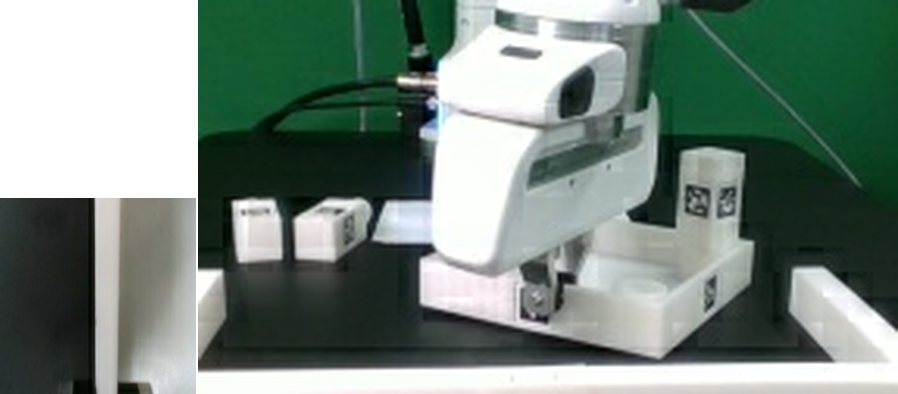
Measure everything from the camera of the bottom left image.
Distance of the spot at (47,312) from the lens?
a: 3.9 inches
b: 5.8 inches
a
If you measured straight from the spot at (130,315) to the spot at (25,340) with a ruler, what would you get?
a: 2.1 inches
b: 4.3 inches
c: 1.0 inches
a
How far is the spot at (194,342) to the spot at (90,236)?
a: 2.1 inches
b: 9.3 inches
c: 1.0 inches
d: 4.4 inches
a
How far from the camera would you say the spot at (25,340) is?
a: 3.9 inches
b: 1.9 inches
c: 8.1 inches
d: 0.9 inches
a
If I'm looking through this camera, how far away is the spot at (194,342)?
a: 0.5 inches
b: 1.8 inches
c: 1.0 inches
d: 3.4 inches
d
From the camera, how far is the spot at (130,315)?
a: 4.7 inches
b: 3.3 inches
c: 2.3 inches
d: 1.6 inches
b
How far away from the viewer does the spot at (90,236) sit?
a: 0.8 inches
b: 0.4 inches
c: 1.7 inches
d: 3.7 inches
d
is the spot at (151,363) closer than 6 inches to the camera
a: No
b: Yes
b
